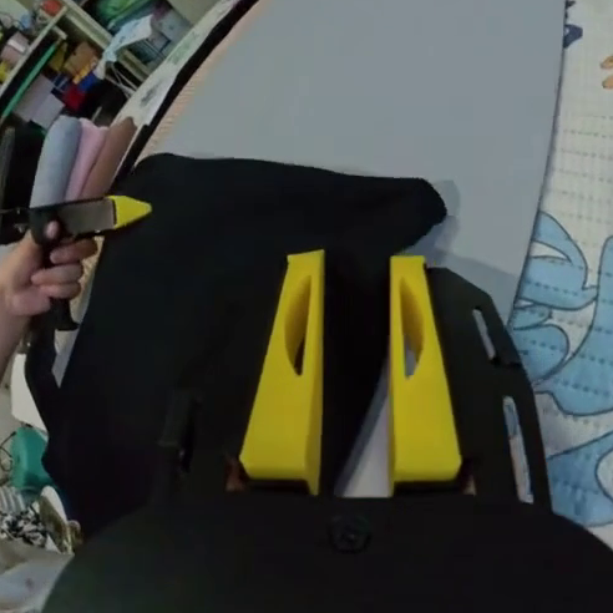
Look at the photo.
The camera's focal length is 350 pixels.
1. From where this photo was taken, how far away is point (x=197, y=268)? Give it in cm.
21.1 centimetres
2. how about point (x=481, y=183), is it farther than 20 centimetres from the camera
no
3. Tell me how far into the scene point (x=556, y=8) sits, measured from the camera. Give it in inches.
5.2 inches
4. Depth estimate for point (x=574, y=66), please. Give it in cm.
12.0 centimetres
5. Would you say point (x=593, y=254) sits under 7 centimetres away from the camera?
no
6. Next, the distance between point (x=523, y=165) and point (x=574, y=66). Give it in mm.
77 millimetres
